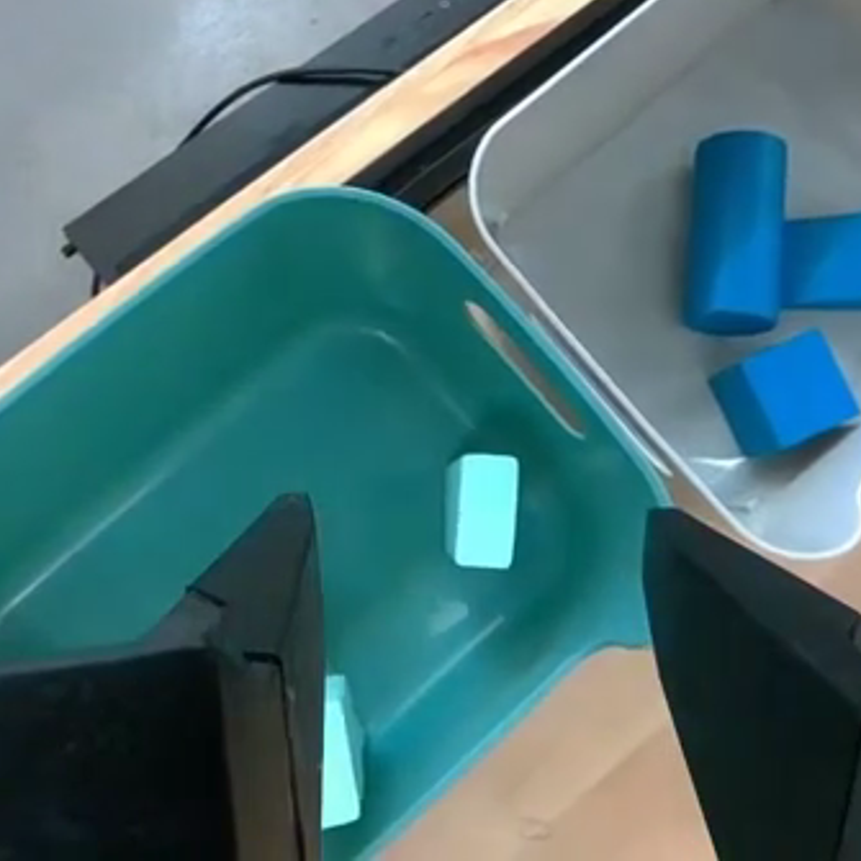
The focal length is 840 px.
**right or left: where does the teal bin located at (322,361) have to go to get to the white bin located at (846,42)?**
right

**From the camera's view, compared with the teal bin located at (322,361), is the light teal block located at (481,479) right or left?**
right

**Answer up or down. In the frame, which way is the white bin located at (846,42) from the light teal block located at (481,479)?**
up

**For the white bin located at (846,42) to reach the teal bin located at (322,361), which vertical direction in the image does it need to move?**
down

